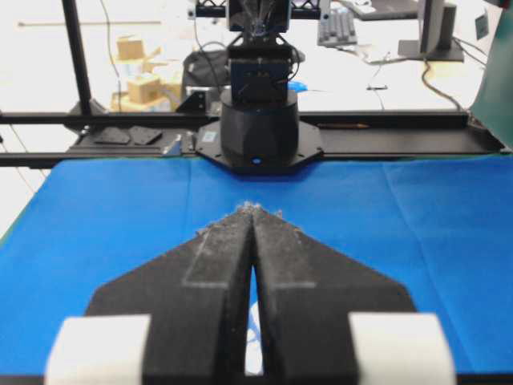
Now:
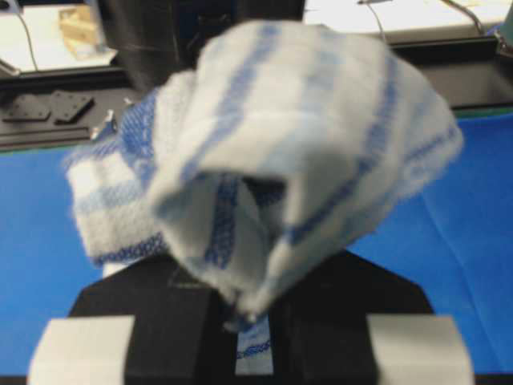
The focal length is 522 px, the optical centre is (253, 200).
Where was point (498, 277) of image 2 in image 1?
[447, 251]
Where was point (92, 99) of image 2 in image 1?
[161, 133]
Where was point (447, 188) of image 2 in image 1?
[418, 200]
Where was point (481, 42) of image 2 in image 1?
[454, 115]
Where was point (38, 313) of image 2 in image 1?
[126, 248]
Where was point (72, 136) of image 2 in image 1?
[148, 152]
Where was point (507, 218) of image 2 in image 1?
[459, 219]
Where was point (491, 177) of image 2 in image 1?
[451, 196]
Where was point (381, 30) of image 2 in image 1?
[382, 109]
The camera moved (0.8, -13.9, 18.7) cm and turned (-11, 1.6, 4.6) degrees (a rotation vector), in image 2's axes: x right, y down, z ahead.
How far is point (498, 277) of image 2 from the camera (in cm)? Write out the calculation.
Same point in image 1: (447, 251)
Lens distortion: small
Corrected for the turn = (447, 251) rotated by (11, -1.6, -4.6) degrees = (430, 136)
Parallax in y = 136 − 277 = -141 px
Pixels from centre = 136 − 200 = -64 px
Depth = (focal length × move down − pixels from centre × move ahead) / parallax = (522 × (-13.9) − (-64) × 18.7) / (-141) = (-7255.8 − (-1196.8)) / (-141) = -6059 / (-141) = 43.0 cm
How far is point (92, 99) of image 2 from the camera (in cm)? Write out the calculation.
Same point in image 1: (161, 133)
Lens distortion: small
Corrected for the turn = (161, 133) rotated by (11, -1.6, -4.6) degrees = (132, 35)
Parallax in y = 35 − 99 = -64 px
Pixels from centre = 35 − 200 = -165 px
Depth = (focal length × move down − pixels from centre × move ahead) / parallax = (522 × (-13.9) − (-165) × 18.7) / (-64) = (-7255.8 − (-3085.5)) / (-64) = -4170.3 / (-64) = 65.2 cm
